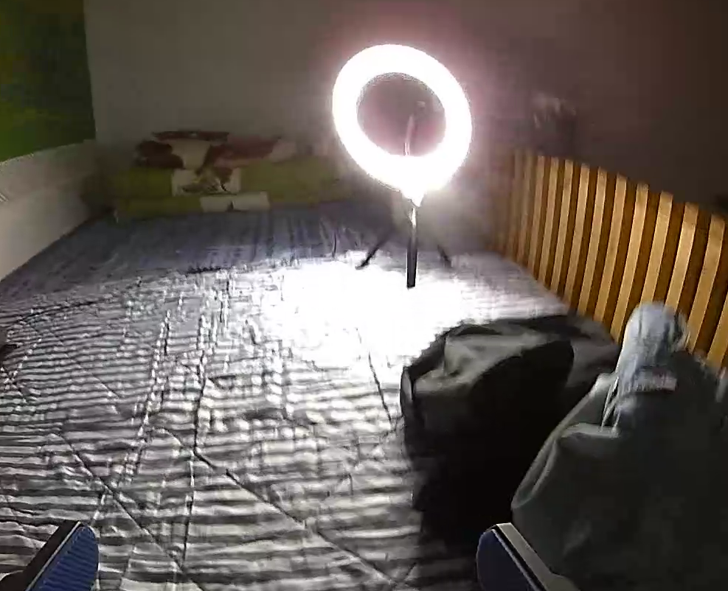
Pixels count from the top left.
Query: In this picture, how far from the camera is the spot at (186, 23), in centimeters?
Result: 152.2 cm
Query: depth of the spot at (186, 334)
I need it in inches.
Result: 25.5 in
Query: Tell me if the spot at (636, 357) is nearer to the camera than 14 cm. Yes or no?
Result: no
